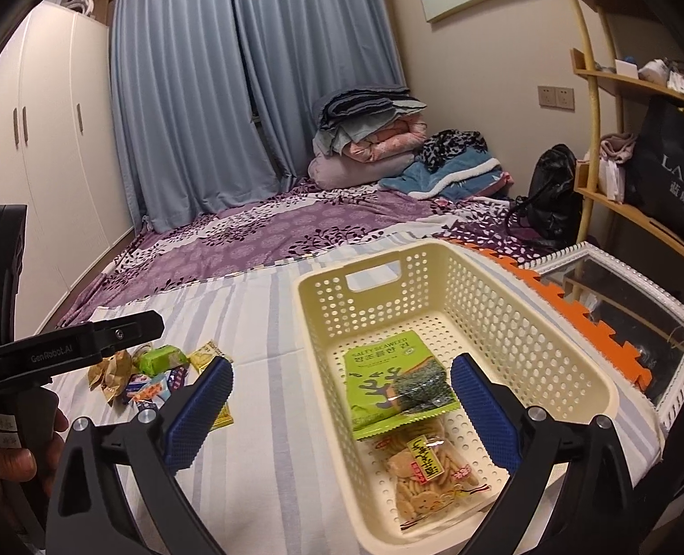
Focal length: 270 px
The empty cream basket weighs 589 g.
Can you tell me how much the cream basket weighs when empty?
The cream basket weighs 589 g when empty.
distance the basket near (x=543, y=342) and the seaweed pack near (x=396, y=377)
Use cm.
13
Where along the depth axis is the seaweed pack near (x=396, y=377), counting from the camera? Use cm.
22
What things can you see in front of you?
I can see a cream basket, snack packs, a bed with piled bedding, curtains, a wardrobe, shelves and a black bag.
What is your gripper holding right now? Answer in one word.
Nothing
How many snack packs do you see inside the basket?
There are two snack packs inside the basket.
